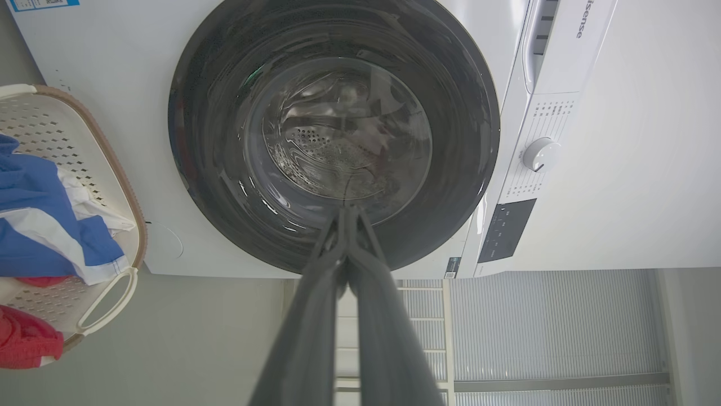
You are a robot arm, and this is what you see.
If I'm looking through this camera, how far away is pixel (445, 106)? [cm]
About 38.7cm from the camera.
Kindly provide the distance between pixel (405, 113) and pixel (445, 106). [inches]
Looks like 2.7in.
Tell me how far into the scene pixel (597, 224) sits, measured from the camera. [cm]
It's 57.9cm away.
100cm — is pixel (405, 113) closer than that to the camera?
Yes
